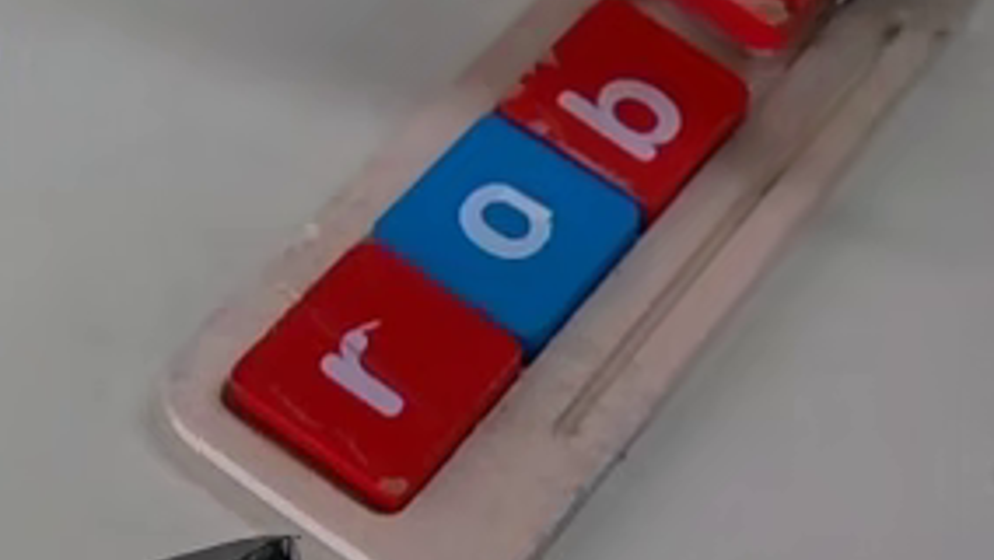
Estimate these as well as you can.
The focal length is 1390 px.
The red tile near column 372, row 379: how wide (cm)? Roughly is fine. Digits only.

3

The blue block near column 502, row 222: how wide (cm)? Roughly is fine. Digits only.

3

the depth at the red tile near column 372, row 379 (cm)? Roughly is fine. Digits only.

19

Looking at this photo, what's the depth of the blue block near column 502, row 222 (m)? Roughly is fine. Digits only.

0.21

